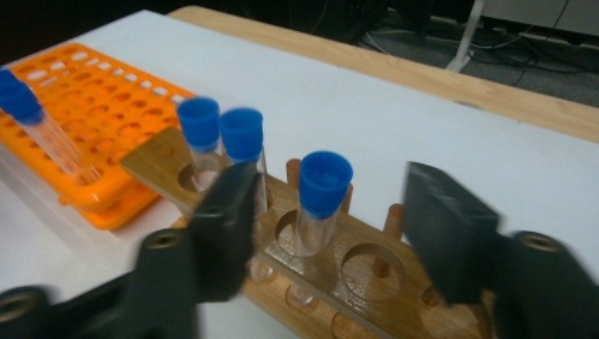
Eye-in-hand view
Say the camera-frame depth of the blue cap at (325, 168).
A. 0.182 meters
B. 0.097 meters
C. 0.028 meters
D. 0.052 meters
B.
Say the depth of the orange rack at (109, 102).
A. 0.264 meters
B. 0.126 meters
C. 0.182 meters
A.
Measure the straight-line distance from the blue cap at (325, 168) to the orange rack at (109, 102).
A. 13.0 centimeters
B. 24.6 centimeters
B.
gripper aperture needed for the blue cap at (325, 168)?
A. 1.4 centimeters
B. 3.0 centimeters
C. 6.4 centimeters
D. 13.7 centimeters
A.
